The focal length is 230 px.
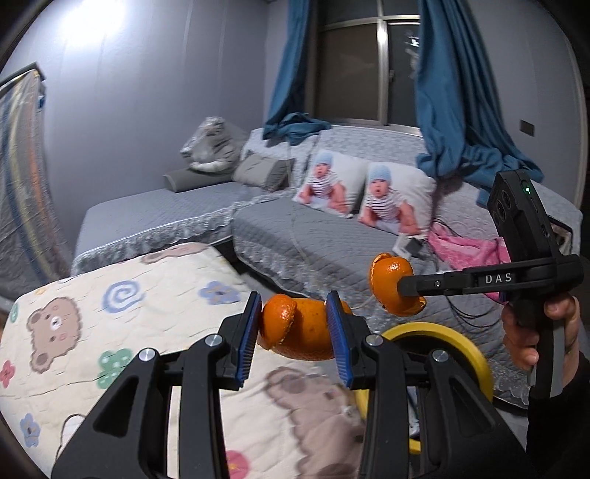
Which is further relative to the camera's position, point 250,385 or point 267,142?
point 267,142

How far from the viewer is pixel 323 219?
117.3cm

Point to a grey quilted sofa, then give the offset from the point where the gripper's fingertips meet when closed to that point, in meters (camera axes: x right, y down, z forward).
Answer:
[332,239], offset (0.154, -0.035, 0.815)

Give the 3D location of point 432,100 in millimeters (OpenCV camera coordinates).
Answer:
(793, -805, 951)

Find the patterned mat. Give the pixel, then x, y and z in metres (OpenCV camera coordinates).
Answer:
(121, 295), at (-0.380, 0.123, 0.379)

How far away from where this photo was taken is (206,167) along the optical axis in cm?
175.0

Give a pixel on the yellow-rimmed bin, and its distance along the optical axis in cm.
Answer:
[461,346], 32.7 cm

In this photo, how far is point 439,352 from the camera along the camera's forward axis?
0.211ft

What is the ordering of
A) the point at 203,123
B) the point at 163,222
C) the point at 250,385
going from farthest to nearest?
1. the point at 203,123
2. the point at 163,222
3. the point at 250,385

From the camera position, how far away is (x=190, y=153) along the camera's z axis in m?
1.642

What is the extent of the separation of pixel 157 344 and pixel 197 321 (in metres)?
0.087

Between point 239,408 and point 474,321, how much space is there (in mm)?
707

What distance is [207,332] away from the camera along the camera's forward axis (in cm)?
32.8

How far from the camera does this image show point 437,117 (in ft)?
3.105

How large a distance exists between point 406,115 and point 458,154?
816 mm

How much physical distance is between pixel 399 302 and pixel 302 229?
0.829m

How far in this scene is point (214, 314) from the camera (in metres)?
0.367

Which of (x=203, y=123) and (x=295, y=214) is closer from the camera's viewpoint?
(x=295, y=214)

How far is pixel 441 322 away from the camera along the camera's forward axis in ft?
1.951

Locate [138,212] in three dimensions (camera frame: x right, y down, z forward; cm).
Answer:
(-99.7, -16.8, 118.1)

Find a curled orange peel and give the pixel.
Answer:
(300, 330)
